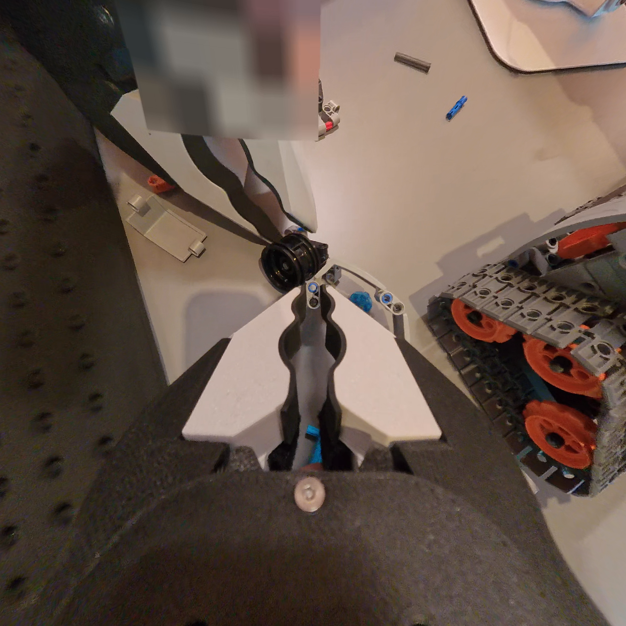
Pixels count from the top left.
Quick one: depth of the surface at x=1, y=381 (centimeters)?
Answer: 12.9
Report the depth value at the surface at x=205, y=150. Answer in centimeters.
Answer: 13.8
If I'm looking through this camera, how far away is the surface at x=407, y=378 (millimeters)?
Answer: 79
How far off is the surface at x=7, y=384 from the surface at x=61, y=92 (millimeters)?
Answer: 181
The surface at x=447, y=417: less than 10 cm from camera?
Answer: Yes
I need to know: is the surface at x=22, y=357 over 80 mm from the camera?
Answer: Yes
